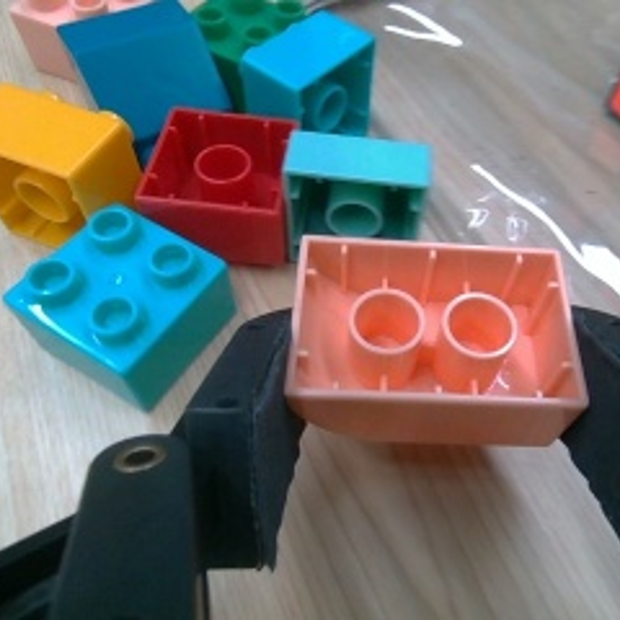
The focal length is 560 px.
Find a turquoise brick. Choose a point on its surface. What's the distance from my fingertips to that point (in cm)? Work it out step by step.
Where the fingertips would meet: at (428, 343), depth: about 11.2 cm
Turquoise brick: at (125, 303), depth: about 10.8 cm
Ahead = object depth - fingertip depth = 10.8 - 11.2 = -0.4 cm
Right of the fingertips: about -5.9 cm
Down from the fingertips: about -0.8 cm
Total distance = sqrt(ahead^2 + right^2 + down^2) = sqrt((-0.4)^2 + (-5.9)^2 + (-0.8)^2) = 6.0 cm
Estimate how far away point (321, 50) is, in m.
0.142
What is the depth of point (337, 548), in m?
0.109
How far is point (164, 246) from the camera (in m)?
0.115
